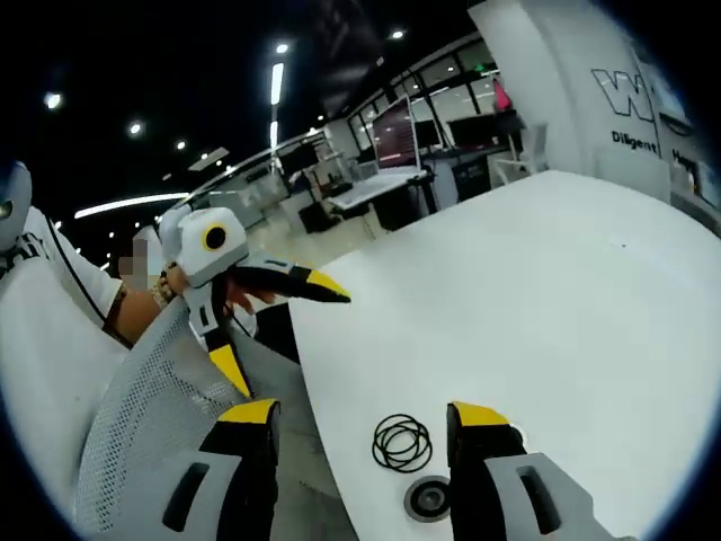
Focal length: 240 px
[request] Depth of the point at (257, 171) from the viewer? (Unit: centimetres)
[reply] The camera sees the point at (257, 171) at a depth of 423.5 centimetres.
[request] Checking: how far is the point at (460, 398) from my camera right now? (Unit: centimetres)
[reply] The point at (460, 398) has a depth from the camera of 20.1 centimetres.
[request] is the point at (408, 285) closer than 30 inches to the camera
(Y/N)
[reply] Y
